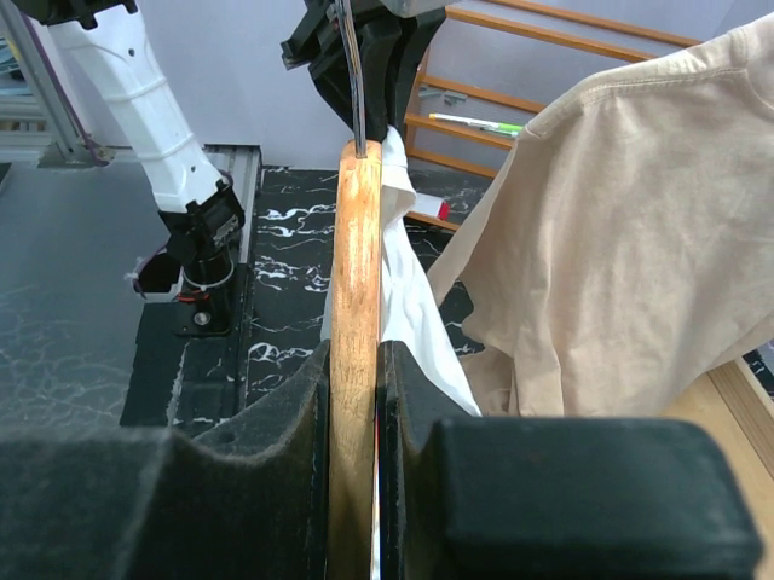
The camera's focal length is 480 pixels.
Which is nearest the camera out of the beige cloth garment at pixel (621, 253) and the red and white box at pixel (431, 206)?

the beige cloth garment

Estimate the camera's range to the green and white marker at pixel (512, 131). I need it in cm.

around 67.0 cm

